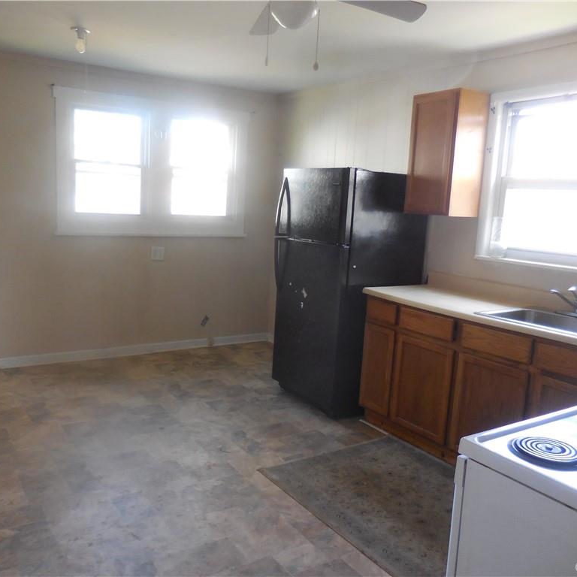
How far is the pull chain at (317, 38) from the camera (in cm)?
221.9
